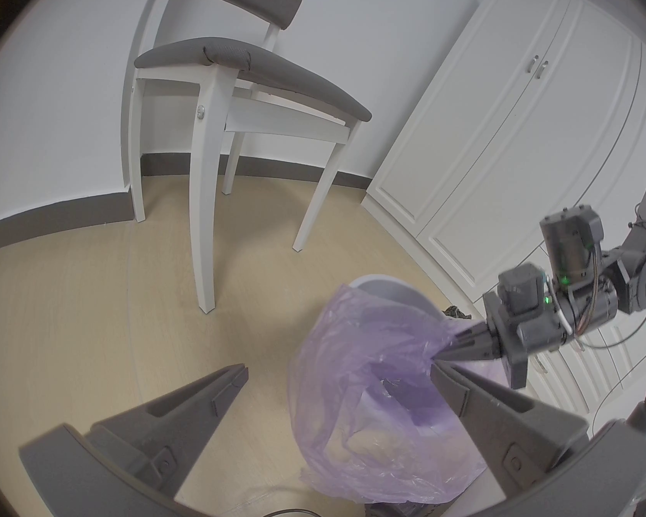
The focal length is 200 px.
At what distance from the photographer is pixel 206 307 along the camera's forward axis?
368 mm

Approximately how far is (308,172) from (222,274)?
792mm

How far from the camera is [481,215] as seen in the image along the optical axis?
65.0 centimetres

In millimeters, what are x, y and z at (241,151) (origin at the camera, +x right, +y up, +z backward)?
(-356, 463, -777)

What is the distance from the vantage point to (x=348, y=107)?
0.287 metres

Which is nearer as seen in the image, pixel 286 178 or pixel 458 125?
pixel 458 125

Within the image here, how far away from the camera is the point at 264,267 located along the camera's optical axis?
54.0cm

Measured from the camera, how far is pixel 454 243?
759 mm

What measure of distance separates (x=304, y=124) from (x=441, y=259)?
801mm

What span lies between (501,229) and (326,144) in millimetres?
905

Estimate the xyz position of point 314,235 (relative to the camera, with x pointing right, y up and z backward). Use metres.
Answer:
(-0.031, 0.084, -0.746)

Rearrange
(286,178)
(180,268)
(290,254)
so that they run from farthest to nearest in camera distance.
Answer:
1. (286,178)
2. (290,254)
3. (180,268)

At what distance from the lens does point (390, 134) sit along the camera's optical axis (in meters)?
1.114

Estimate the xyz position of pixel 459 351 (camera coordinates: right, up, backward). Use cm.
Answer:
(13.9, -9.4, -16.5)

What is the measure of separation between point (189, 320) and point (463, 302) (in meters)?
0.985

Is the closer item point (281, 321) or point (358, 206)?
point (281, 321)

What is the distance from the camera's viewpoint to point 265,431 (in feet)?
0.882

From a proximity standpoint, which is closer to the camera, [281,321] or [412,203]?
[281,321]

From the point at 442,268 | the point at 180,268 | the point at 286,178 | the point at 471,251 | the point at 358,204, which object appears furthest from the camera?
the point at 358,204

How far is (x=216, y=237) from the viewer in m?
0.546

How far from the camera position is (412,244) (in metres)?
0.926

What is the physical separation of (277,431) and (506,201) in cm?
98.1

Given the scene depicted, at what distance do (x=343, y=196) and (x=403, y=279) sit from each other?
23.84 inches
